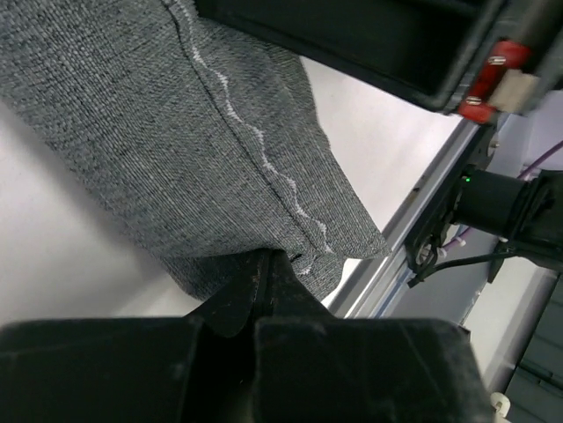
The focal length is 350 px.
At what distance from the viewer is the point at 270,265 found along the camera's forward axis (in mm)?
117

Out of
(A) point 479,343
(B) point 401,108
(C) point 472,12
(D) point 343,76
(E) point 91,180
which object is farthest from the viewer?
(A) point 479,343

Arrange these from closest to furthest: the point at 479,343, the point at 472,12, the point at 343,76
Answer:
1. the point at 472,12
2. the point at 343,76
3. the point at 479,343

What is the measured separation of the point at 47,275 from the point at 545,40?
6.18 inches

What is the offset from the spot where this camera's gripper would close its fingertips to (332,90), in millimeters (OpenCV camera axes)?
(32, -84, 34)

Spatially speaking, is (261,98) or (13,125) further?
(261,98)

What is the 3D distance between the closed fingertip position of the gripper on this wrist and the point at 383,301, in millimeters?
242

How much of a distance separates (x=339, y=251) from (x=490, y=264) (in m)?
0.771

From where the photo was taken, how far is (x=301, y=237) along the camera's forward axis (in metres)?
0.138

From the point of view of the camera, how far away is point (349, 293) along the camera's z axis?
305 millimetres

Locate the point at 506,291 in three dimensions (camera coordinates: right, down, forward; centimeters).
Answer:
(130.2, 43.7, 199.5)

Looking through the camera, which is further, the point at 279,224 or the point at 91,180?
the point at 279,224

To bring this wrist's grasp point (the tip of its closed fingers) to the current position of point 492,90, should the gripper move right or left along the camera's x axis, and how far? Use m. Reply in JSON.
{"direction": "right", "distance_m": 0.060}

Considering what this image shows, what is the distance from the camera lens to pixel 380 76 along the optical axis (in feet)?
0.303

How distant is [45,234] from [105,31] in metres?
0.064

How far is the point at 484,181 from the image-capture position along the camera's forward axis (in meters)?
0.353

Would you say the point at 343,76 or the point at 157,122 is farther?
the point at 343,76

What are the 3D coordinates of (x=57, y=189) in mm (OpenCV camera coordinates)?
(-70, -8, 105)

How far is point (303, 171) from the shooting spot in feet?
0.434

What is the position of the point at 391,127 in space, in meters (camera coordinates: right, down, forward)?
(0.077, -0.064, 0.245)

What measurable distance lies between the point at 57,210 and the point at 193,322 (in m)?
0.095

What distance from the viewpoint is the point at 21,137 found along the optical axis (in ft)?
0.310

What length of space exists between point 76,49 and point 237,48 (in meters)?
0.049

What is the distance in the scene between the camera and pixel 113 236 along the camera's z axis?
124mm

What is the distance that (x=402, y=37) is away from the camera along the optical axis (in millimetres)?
87

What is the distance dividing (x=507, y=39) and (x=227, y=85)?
81 mm

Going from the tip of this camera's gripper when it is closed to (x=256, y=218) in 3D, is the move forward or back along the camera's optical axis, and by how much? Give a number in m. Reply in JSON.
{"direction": "back", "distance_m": 0.022}
